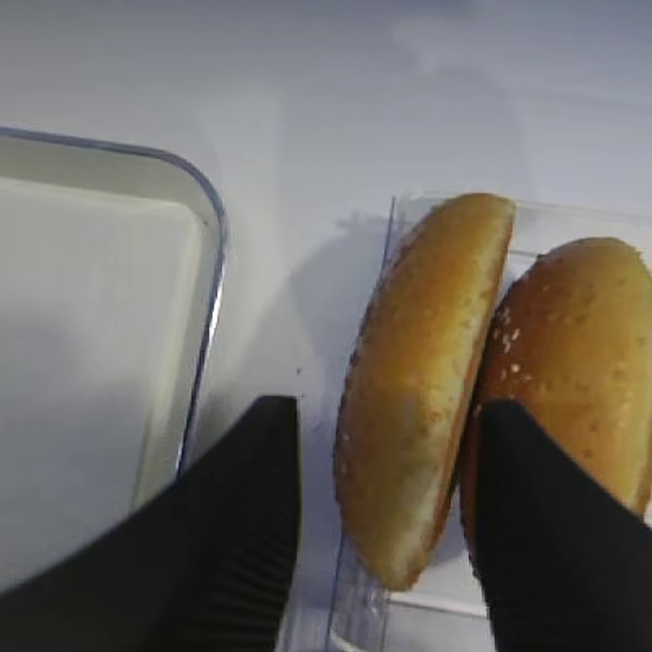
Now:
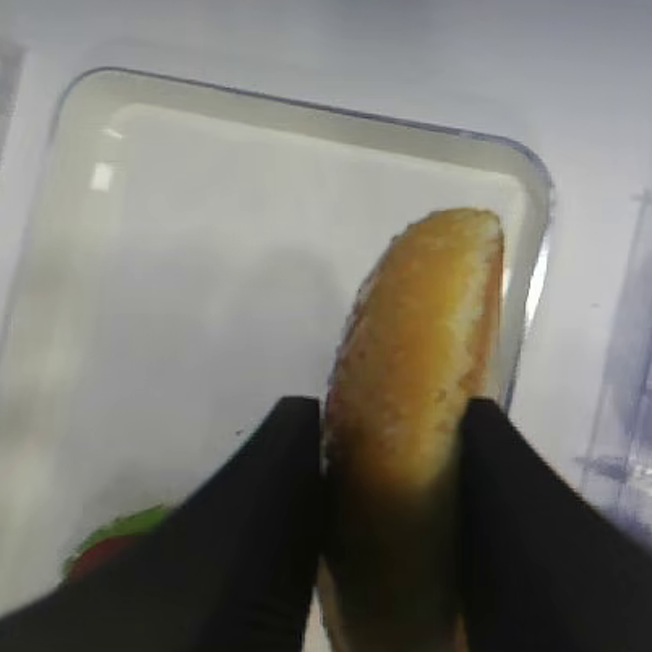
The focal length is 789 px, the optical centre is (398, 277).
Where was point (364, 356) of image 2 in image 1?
moved
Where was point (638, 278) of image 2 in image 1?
[349, 330]
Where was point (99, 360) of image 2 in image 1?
out of view
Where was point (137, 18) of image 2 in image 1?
out of view
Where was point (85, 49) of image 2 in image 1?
out of view
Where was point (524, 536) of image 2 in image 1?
on the gripper
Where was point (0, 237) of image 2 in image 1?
out of view
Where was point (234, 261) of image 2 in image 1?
out of view
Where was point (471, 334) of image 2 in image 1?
moved
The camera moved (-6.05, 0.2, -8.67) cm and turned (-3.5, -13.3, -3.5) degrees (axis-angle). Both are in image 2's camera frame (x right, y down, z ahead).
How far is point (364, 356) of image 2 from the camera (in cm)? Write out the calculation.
Same point in image 1: it moved, so can't triangulate
Depth by eye ≈ 11.5 cm
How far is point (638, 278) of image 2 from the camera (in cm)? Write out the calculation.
Same point in image 1: (349, 330)
Lens distortion: small
With the camera's turn undone = (349, 330) rotated by (3.5, 13.3, 3.5) degrees = (532, 284)
Shift in x = 532 - 638 = -106 px
Pixels from centre = 532 - 398 = 134 px
Depth = (focal length * move right - pixels from centre * move ahead) / shift = (789 * (-6.05) - 134 * (-8.67)) / (-106) = (-4773.45 - (-1161.78)) / (-106) = -3611.67 / (-106) = 34.1 cm
